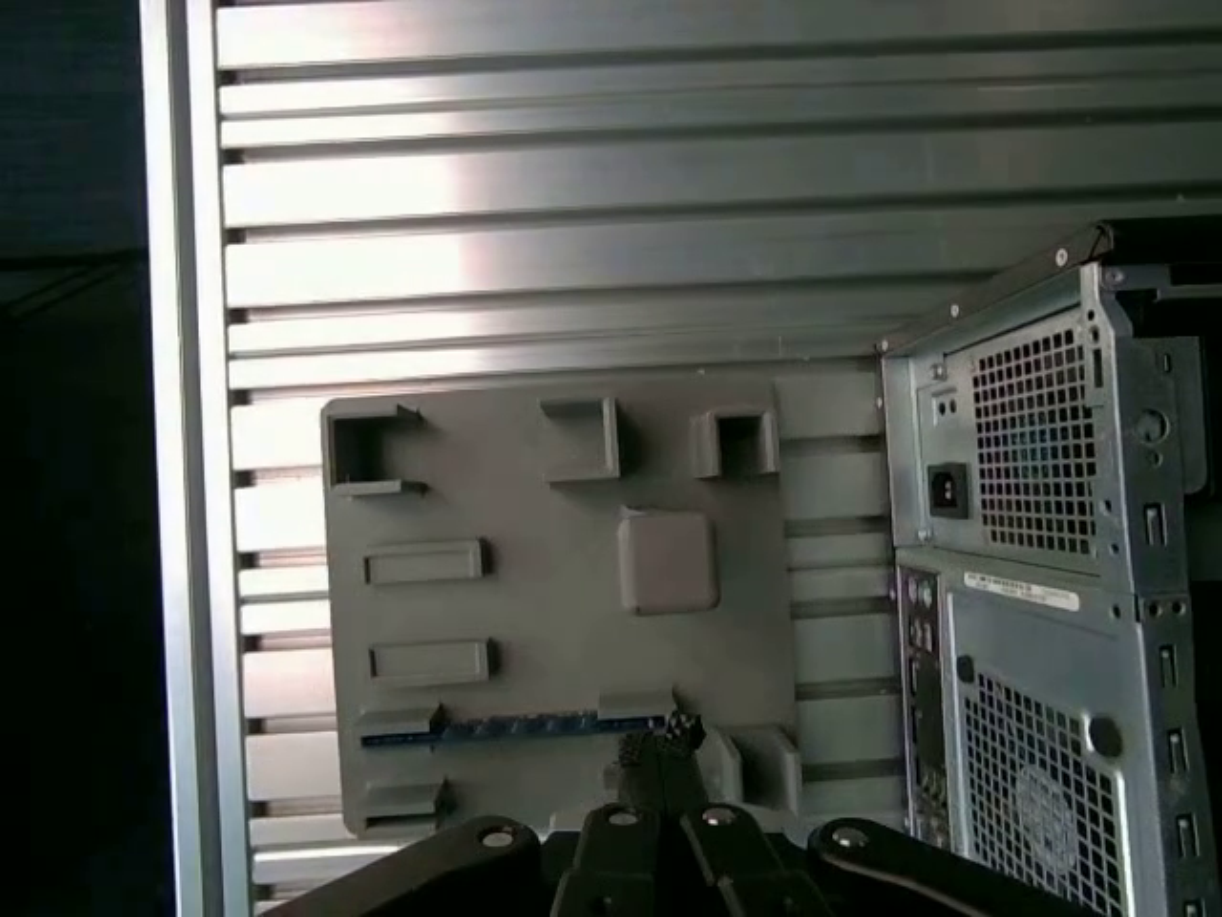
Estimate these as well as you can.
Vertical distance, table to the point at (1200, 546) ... 16.2 centimeters
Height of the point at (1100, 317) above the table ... 16.3 centimeters
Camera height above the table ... 36.6 centimeters
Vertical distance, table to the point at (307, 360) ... 0.0 centimeters
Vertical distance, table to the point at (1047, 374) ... 11.4 centimeters
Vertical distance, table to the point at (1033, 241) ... 0.0 centimeters
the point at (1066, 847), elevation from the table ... 12.9 centimeters
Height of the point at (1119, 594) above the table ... 16.3 centimeters
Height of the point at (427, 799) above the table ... 2.7 centimeters
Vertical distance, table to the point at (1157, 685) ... 16.9 centimeters
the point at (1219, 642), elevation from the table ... 16.0 centimeters
